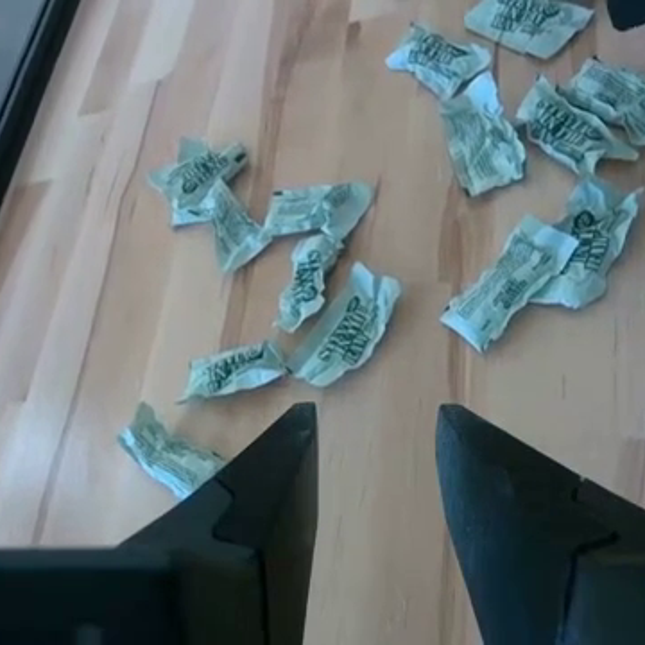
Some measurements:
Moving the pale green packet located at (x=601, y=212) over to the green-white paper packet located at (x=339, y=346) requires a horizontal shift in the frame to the left.
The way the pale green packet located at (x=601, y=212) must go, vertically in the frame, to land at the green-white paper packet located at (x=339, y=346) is down.
